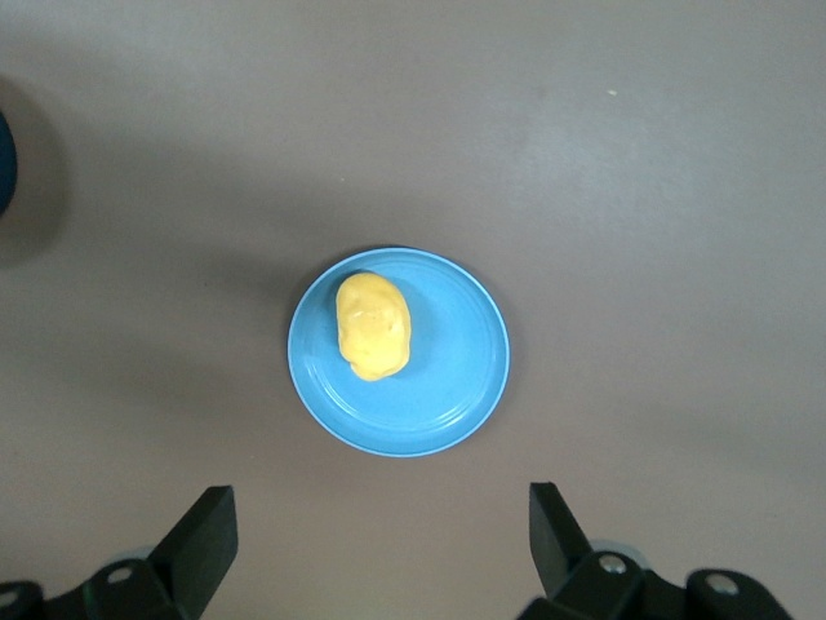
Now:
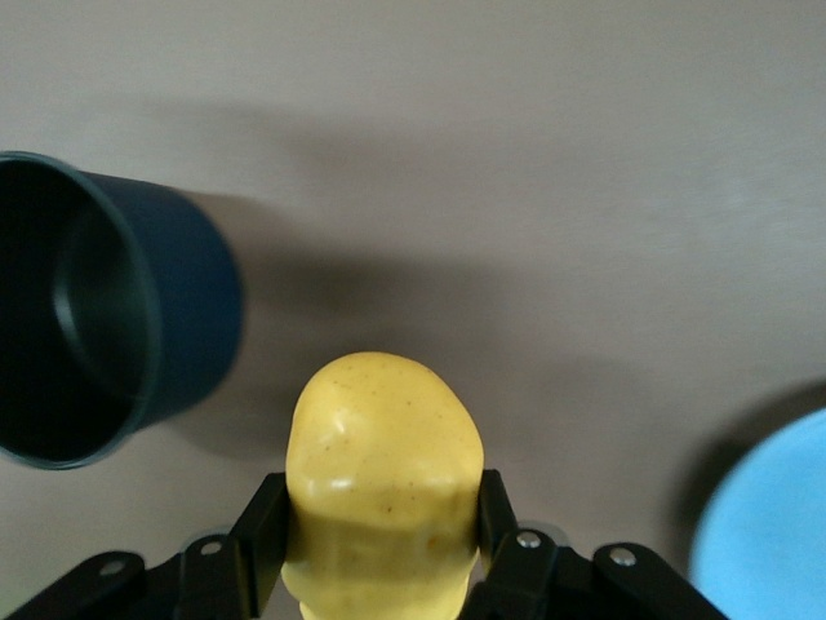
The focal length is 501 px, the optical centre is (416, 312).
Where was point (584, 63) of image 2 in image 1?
[249, 33]
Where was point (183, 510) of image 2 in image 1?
out of view
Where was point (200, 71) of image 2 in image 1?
out of view
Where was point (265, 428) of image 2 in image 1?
[35, 252]
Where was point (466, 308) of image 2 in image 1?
[175, 181]
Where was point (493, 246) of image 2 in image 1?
[192, 143]
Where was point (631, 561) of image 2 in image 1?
on the gripper
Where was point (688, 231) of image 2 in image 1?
[303, 151]
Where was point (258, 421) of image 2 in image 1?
[30, 247]
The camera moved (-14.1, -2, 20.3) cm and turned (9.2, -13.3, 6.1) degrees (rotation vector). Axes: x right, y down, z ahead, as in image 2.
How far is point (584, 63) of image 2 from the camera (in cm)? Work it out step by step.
Match in image 1: (249, 33)
Lens distortion: small
Corrected for the turn = (249, 33) rotated by (-9.2, 13.3, -6.1) degrees = (357, 152)
Shift in x = 357 - 584 = -227 px
Pixels from centre = 357 - 416 = -59 px
Depth = (focal length * move right - pixels from centre * move ahead) / shift = (501 * (-14.1) - (-59) * 20.3) / (-227) = (-7064.1 - (-1197.7)) / (-227) = -5866.4 / (-227) = 25.8 cm
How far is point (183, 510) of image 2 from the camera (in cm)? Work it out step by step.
Match in image 1: out of view, so can't triangulate
Estimated depth ≈ 36.0 cm
